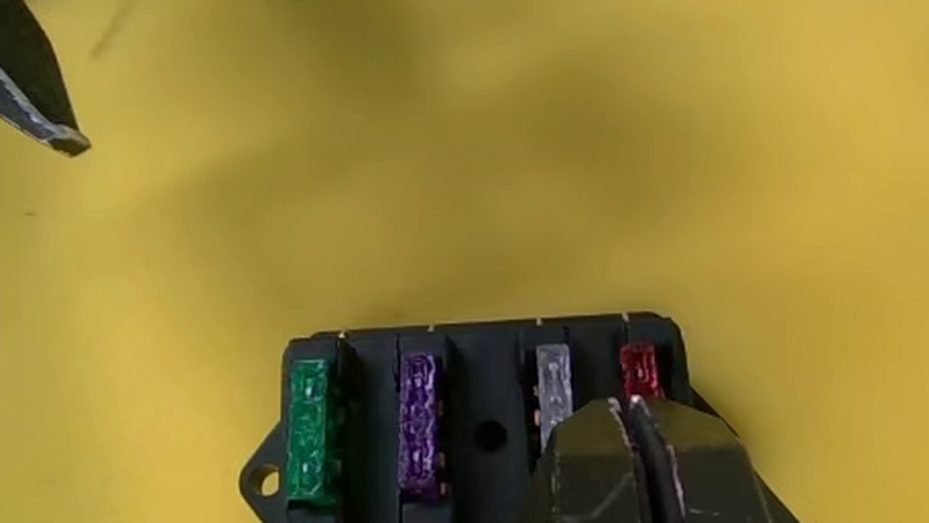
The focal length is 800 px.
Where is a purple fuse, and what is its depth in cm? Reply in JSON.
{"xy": [419, 369], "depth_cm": 12.0}
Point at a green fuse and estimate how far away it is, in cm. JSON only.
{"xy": [310, 446], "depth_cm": 11.4}
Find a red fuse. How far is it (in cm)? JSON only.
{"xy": [641, 373], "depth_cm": 12.0}
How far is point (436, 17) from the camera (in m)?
0.167
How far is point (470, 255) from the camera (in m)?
0.145
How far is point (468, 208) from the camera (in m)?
0.149
